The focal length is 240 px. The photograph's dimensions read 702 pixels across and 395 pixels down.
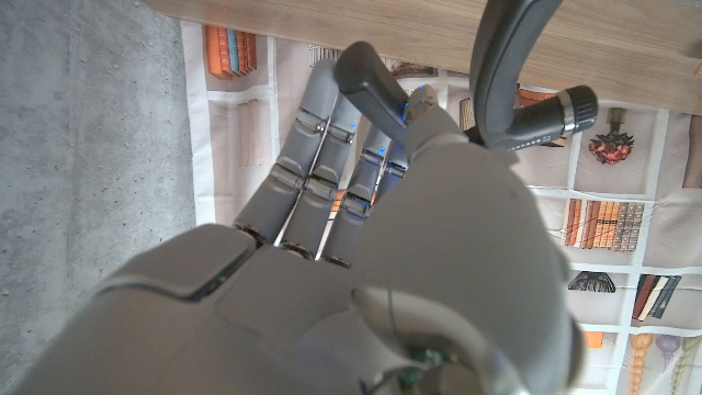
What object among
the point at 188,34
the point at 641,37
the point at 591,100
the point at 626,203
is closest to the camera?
the point at 591,100

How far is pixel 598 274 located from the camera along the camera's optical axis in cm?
57.8

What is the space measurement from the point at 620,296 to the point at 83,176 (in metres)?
1.114

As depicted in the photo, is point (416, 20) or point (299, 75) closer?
point (416, 20)

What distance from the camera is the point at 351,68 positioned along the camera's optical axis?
0.097 metres

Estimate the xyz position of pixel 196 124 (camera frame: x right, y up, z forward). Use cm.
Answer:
(-34.7, 16.5, 53.5)

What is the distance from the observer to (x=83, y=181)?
39.3 centimetres

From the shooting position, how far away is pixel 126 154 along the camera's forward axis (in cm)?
46.0

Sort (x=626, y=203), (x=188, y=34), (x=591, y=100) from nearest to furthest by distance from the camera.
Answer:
(x=591, y=100)
(x=188, y=34)
(x=626, y=203)

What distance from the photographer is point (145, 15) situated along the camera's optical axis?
1.499 feet

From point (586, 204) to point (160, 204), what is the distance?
0.977m

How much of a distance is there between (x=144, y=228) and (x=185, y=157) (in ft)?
0.612

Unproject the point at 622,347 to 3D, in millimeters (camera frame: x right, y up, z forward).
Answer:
(656, -320, 599)

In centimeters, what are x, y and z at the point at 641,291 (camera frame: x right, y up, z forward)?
(68.0, -18.8, 58.0)

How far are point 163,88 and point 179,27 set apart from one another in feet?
0.392

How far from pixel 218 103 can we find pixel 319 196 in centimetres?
55.5

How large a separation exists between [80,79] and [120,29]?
113 millimetres

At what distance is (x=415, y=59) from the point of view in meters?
0.493

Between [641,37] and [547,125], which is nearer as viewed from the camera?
[547,125]

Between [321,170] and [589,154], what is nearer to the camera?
[321,170]

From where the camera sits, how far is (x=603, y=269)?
57.6 centimetres

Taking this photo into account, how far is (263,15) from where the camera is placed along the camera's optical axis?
0.427 m

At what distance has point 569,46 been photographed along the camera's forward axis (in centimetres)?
37.8
